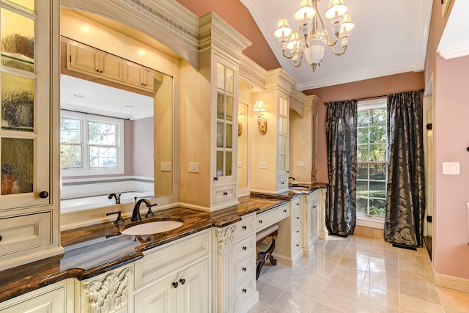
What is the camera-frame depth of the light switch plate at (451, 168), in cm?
231.2
